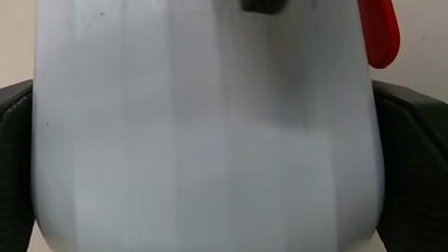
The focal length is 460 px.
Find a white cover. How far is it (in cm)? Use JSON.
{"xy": [208, 172], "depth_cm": 6.9}
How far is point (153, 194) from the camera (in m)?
0.069
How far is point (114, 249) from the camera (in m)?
0.069
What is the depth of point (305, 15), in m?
0.075
